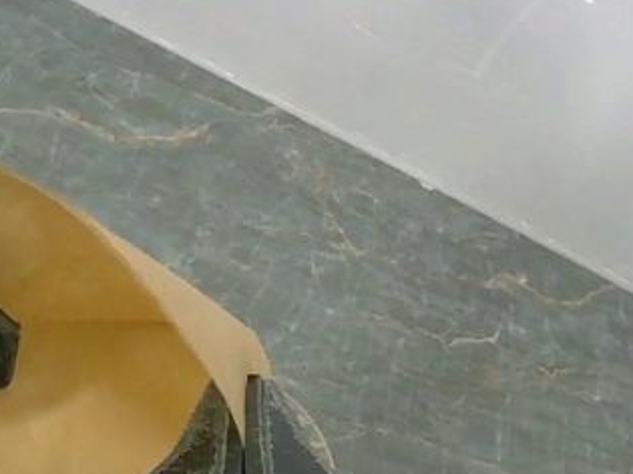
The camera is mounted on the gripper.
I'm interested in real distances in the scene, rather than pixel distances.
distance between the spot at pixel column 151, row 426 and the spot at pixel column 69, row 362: 0.019 m
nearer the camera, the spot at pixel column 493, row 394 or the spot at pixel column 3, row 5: the spot at pixel column 493, row 394
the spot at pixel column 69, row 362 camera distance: 0.150 m
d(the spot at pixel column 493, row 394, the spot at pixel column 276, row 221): 0.203 m
